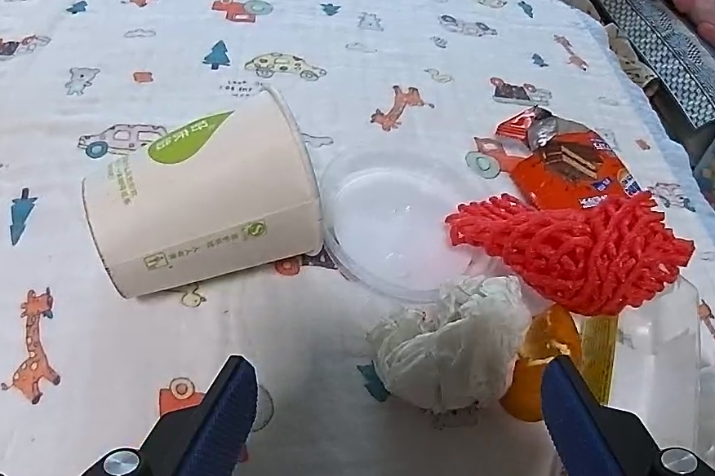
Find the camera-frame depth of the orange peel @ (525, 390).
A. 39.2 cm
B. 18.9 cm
B.
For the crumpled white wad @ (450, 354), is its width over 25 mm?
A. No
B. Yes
B.
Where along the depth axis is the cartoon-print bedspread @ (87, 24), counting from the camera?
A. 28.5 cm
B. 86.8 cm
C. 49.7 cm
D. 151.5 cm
A.
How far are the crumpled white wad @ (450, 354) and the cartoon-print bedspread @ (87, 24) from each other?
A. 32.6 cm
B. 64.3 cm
A.
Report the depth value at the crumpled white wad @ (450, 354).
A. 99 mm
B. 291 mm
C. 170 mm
C.
